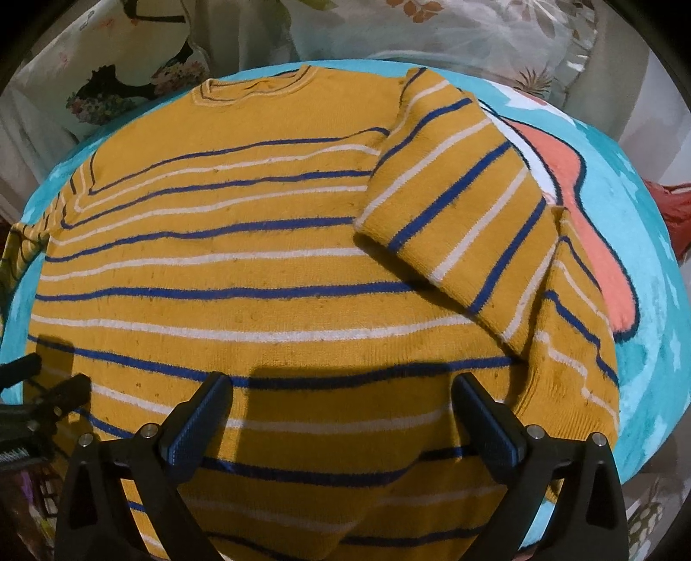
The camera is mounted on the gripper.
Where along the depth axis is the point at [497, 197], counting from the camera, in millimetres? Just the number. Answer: 112
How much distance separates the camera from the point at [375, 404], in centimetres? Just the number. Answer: 9.4
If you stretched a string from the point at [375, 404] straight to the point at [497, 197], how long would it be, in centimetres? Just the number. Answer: 11.4
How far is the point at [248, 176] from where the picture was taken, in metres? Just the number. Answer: 0.153
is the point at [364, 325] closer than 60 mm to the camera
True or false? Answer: false
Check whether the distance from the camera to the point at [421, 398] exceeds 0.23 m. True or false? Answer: false
